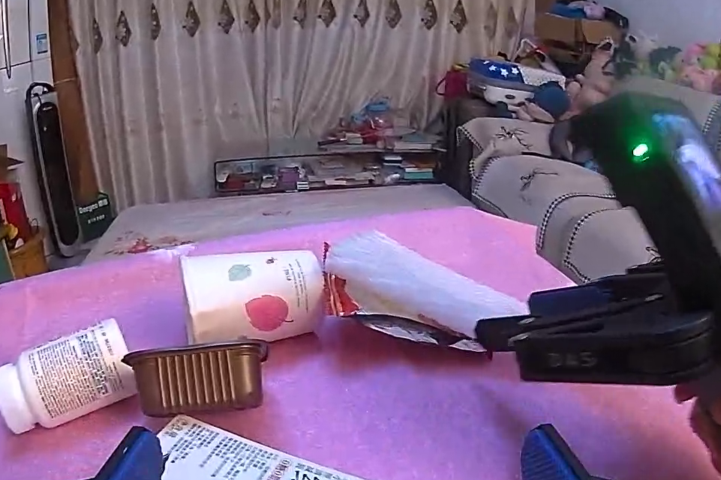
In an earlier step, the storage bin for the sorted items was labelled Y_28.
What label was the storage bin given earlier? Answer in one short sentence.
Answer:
The storage bin was labelled Y_28.
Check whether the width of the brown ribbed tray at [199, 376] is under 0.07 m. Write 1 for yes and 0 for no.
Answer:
1
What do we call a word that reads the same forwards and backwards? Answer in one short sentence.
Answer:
It is called a palindrome.
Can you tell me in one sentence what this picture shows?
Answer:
Several household items, including a paper cup, a white bottle, a ribbed tray and a packet, lie on a pink-covered surface in a living room, with a black gripper-like device at the right.
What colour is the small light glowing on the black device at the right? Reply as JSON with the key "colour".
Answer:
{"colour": "green"}
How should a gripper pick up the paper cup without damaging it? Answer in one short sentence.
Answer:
Grip it gently around the side, since paper walls crush easily.
